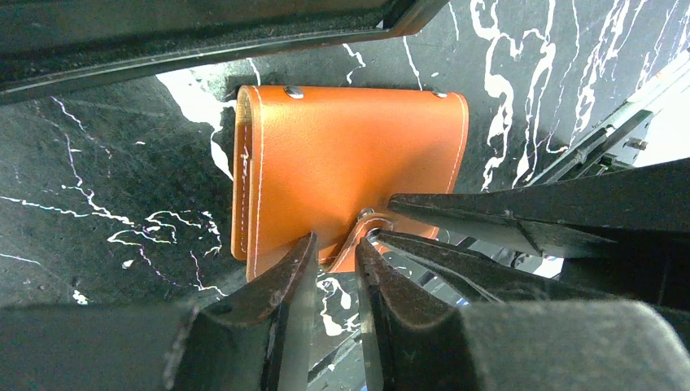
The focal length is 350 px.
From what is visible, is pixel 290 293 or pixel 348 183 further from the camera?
pixel 348 183

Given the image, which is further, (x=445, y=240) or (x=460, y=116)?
(x=445, y=240)

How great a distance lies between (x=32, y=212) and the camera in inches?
3.93

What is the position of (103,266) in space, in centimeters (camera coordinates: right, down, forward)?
(-8.0, 2.3, 11.8)

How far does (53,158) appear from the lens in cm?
9.7

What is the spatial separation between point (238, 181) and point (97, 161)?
4.3 centimetres

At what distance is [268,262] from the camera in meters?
0.141

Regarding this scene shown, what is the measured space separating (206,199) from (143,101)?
0.040 m

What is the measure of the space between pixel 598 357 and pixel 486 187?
227 millimetres

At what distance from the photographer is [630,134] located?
34.1cm

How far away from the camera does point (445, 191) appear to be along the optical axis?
17.5cm

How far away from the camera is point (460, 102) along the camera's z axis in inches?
6.23

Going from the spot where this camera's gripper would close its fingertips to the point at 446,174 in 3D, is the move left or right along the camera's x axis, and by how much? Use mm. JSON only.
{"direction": "right", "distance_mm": 54}

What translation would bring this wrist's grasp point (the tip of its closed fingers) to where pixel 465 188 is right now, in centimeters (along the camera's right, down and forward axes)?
(8.5, -2.4, 7.8)

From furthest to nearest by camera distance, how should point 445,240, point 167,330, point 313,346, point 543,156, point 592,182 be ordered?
point 543,156 > point 445,240 > point 313,346 > point 592,182 > point 167,330

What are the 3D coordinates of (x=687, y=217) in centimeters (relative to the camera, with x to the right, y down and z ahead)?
(8.1, 0.4, 8.1)

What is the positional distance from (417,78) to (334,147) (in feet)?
0.199

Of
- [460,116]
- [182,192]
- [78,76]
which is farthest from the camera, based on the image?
[460,116]

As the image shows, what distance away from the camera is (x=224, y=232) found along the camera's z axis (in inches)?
5.48

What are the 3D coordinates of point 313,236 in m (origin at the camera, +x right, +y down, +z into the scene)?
(-0.010, 0.015, 0.139)

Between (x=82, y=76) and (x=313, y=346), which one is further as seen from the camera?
(x=313, y=346)

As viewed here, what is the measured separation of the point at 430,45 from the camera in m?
0.156

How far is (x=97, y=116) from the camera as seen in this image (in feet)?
0.323

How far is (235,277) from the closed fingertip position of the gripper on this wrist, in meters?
0.045

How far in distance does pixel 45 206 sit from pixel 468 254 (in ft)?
0.429

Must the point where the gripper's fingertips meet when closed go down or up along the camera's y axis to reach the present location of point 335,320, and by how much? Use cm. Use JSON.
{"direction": "down", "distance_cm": 5.5}

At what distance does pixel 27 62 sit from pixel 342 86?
0.325ft
